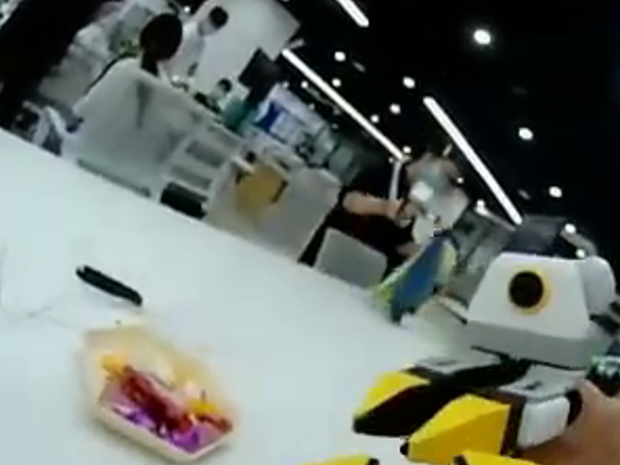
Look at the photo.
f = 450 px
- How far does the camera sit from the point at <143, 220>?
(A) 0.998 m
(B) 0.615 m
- A
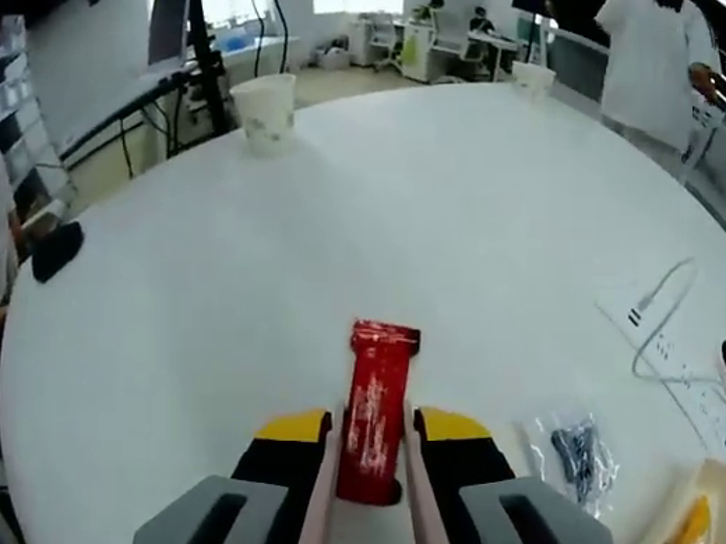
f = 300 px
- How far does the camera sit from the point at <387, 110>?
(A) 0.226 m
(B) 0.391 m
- B
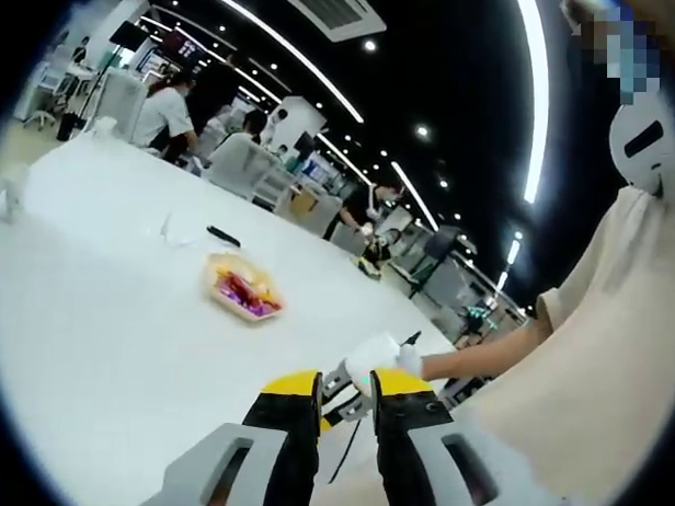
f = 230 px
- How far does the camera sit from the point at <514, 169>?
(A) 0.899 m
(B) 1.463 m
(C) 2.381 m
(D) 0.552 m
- C
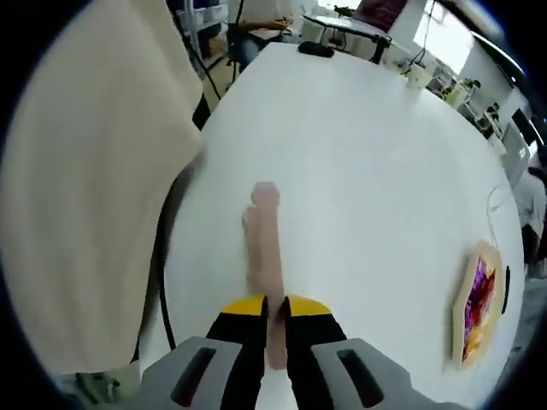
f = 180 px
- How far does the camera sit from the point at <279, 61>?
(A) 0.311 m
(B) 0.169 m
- A
